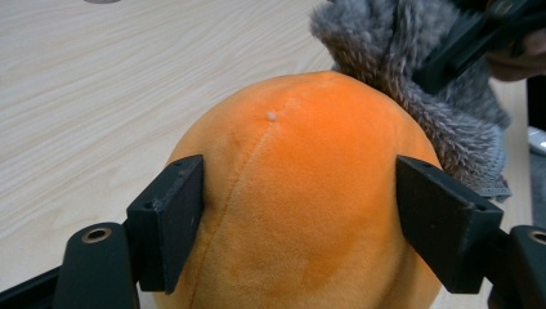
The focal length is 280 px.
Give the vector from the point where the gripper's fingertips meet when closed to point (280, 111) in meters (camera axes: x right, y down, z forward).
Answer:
(-0.007, -0.021, -0.029)

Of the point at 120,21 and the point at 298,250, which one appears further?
the point at 120,21

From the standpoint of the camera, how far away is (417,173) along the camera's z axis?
0.080 metres

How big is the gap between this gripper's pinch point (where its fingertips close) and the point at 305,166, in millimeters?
33

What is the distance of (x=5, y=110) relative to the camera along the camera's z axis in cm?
21.5

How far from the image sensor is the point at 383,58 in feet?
0.383

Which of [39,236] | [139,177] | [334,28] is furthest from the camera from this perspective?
[139,177]

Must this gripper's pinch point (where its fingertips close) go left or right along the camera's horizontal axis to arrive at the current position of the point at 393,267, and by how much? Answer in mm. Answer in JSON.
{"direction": "right", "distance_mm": 27}

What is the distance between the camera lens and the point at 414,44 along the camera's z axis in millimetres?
112

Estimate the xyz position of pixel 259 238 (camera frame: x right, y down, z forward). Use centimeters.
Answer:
(-0.4, 2.4, 7.8)

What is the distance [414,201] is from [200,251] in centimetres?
6.4

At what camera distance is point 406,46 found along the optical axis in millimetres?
113

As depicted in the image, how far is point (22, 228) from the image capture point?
0.156 metres

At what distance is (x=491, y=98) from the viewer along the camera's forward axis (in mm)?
133

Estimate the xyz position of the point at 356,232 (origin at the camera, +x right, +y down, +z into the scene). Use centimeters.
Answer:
(2.4, 2.3, 8.1)

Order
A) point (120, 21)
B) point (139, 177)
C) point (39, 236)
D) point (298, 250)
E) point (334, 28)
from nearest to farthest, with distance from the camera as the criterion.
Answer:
point (298, 250), point (334, 28), point (39, 236), point (139, 177), point (120, 21)

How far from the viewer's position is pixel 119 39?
30.2cm

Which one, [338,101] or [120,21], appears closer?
[338,101]

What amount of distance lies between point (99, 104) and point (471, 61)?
255 millimetres

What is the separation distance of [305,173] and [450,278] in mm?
45

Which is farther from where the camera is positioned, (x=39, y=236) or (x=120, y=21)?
(x=120, y=21)

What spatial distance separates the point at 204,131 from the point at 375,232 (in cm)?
6.4

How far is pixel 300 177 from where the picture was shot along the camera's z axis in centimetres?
8.0

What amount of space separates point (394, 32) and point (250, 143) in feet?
0.263

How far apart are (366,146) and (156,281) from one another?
2.70 inches

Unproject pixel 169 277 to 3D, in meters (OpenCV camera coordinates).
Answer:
(-0.025, 0.029, 0.067)

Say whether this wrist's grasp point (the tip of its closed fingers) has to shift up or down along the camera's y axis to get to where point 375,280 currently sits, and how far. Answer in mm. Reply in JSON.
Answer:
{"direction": "down", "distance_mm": 29}
